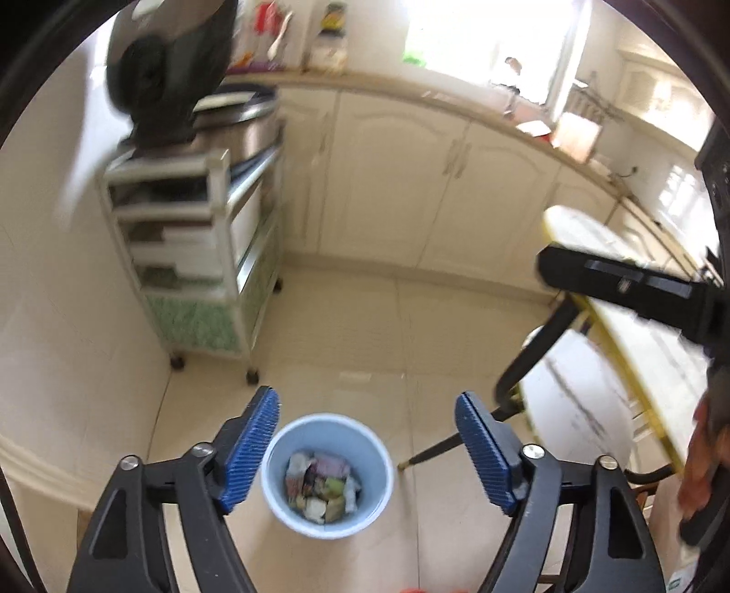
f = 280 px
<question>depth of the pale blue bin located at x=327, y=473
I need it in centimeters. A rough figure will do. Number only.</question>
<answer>63</answer>
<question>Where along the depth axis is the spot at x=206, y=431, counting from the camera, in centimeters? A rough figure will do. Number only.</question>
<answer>75</answer>
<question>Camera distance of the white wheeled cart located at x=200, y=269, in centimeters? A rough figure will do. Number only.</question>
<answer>60</answer>
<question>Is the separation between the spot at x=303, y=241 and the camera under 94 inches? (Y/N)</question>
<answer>Y</answer>
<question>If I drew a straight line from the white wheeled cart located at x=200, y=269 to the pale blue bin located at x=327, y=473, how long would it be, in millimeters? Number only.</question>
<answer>590</answer>
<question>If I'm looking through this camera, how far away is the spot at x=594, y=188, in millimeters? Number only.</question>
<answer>874</answer>
